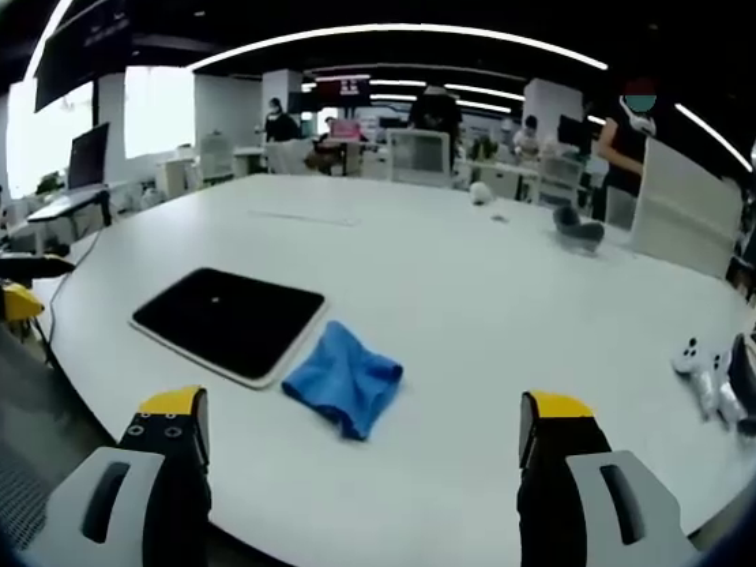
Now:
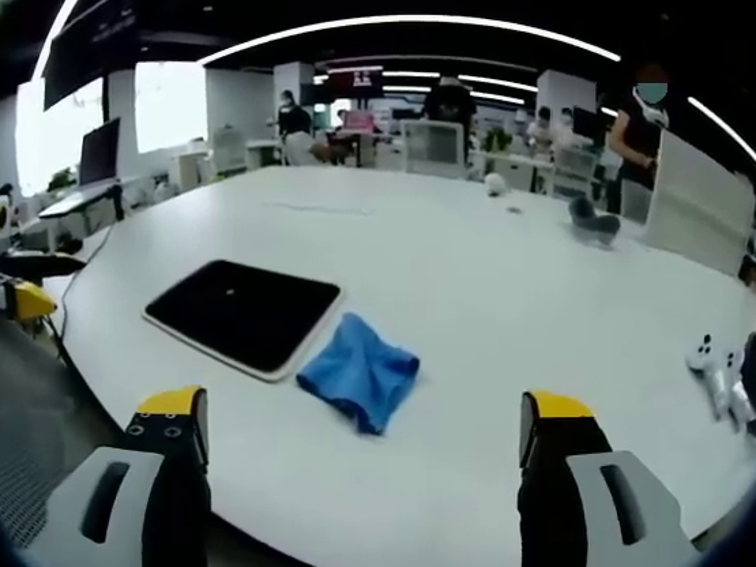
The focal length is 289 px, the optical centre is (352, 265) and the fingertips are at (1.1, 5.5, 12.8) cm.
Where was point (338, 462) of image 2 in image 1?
[324, 468]
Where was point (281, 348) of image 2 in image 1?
[266, 355]
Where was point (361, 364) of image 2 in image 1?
[345, 372]
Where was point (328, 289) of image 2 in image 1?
[313, 298]
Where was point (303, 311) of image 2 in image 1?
[287, 319]
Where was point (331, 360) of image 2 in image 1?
[315, 368]
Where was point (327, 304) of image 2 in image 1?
[312, 313]
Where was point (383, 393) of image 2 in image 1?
[366, 400]
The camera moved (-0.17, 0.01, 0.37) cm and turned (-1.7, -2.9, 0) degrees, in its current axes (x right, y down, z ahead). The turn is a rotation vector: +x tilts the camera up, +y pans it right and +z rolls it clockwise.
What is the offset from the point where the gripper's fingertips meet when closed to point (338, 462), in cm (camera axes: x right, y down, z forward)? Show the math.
Same point in image 1: (324, 468)
Lens distortion: too large to triangulate
Estimated depth ~ 16.9 cm
Right of the camera ~ -1.0 cm
Down from the camera ~ 13.9 cm
Offset = (right, down, depth) - fingertips = (-1.0, 13.9, 16.9) - (1.1, 5.5, 12.8) = (-2.1, 8.4, 4.1) cm
Between the fingers? no
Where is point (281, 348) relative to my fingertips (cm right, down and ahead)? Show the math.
Same point in image 1: (266, 355)
Lens distortion: small
Corrected for the turn = (266, 355) rotated by (1.7, 2.9, 0) degrees = (282, 345)
Shift in y = 345 - 348 = -3 px, too small to triangulate
Estimated depth ~ 26.4 cm
Right of the camera ~ -6.8 cm
Down from the camera ~ 7.9 cm
Offset = (right, down, depth) - fingertips = (-6.8, 7.9, 26.4) - (1.1, 5.5, 12.8) = (-7.9, 2.4, 13.6) cm
Between the fingers? no
